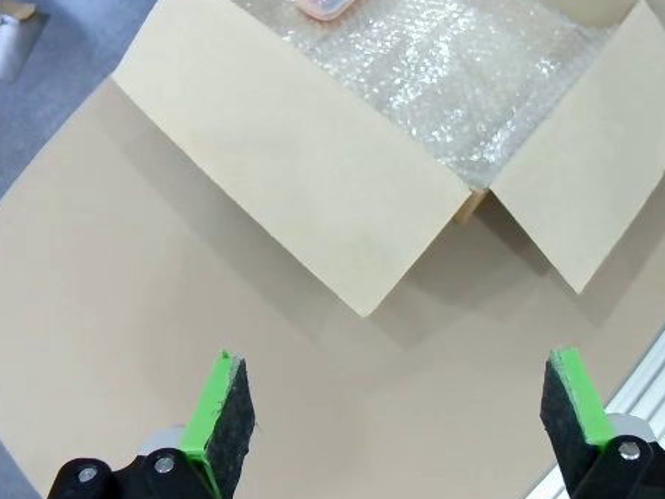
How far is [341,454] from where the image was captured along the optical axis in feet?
1.434

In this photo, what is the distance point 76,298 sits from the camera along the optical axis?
0.490 metres

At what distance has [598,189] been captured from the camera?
37.7 cm

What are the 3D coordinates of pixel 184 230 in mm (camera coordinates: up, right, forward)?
(17, -142, 489)

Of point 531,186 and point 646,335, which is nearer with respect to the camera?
point 531,186

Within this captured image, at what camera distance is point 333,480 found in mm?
433

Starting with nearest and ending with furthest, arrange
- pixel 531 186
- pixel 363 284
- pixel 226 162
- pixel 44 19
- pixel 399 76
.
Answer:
1. pixel 531 186
2. pixel 363 284
3. pixel 226 162
4. pixel 399 76
5. pixel 44 19

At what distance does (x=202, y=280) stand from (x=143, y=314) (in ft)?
0.228

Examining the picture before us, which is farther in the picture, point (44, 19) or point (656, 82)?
point (44, 19)

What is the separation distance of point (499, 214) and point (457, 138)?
0.079m

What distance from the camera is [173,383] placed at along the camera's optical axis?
464 millimetres

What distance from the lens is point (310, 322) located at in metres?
0.460

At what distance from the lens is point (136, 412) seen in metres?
0.463

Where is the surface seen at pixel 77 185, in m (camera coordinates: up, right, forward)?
(0.064, -0.271, 0.512)

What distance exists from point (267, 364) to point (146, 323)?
12.4 centimetres

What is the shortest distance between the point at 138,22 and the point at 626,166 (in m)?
1.789

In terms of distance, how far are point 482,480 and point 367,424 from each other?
0.114 metres

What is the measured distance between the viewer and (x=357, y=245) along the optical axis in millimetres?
395

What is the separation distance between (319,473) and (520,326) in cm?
21.8

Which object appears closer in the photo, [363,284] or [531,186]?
[531,186]

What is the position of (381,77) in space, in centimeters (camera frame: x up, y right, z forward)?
(16.4, 4.6, 48.3)

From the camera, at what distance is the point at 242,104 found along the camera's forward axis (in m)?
0.418

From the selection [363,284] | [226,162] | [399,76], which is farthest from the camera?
[399,76]
